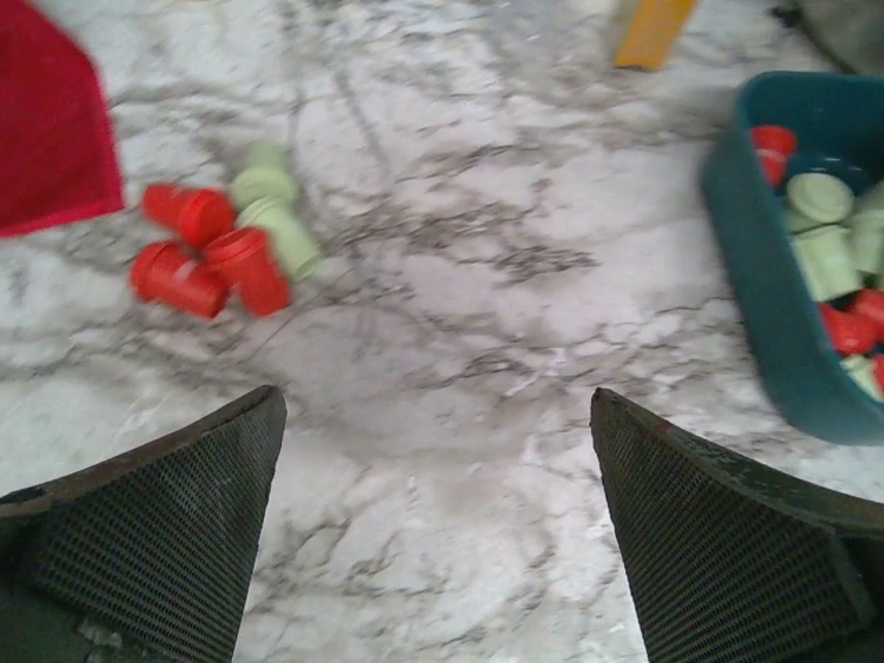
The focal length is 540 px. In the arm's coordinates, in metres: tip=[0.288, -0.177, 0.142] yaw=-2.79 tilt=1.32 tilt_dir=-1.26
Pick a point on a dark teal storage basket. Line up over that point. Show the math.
Dark teal storage basket: pixel (833, 111)
Spot straight below the gripper: (393, 486)
Offset right in the image ≈ 0.297 m
Offset up in the image ≈ 0.252 m
Image right, in the arm's axes = (cos(yaw), sin(yaw)) = (cos(-2.79), sin(-2.79)) = (-0.939, -0.344)
Image up, in the arm's axes = (-sin(yaw), cos(yaw)) = (0.344, -0.939)
Move = offset right · image right + offset up · image up = 0.297 · (-0.939, -0.344) + 0.252 · (0.344, -0.939) = (-0.192, -0.339) m
Goal = tip + move = (0.288, -0.177) + (-0.192, -0.339) = (0.096, -0.516) m
Distance to move = √((-0.192)² + (-0.339)²) = 0.390 m
Lined up before moving (within 0.02 m)? 0.390 ≥ 0.02, so no
